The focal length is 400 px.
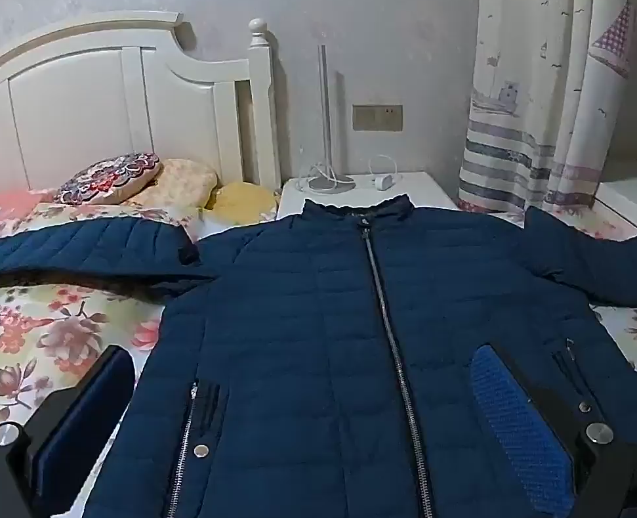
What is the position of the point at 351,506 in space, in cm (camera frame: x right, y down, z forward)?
(2.5, 18.1, 25.7)

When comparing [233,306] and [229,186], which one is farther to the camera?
[229,186]

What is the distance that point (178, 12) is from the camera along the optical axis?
3.772ft

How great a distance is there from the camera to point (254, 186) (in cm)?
134.6

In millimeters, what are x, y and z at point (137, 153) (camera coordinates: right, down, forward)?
(-591, -338, 1203)

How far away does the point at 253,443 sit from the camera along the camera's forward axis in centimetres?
31.6

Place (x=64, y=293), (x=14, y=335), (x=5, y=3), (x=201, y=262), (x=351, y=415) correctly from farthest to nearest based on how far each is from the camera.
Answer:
(x=5, y=3), (x=201, y=262), (x=64, y=293), (x=14, y=335), (x=351, y=415)

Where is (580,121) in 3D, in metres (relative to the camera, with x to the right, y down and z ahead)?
(0.522, -0.261, 0.647)

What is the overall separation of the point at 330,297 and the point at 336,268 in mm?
75

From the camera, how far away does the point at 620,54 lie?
21.24 inches

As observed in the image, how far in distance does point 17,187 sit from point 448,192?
1.80 metres

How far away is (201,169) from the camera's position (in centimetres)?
131.2

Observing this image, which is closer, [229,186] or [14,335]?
[14,335]

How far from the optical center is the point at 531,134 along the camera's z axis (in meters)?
0.97

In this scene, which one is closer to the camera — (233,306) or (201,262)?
(233,306)

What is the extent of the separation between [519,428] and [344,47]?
54.27 inches

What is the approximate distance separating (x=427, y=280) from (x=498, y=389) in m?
0.44

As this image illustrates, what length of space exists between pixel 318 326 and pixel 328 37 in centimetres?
111.9

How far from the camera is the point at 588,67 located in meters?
0.59

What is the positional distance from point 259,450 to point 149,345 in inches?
8.76

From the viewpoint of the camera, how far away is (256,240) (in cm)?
64.0

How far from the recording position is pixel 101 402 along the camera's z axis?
0.283 feet

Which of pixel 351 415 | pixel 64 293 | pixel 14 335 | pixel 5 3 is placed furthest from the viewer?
pixel 5 3
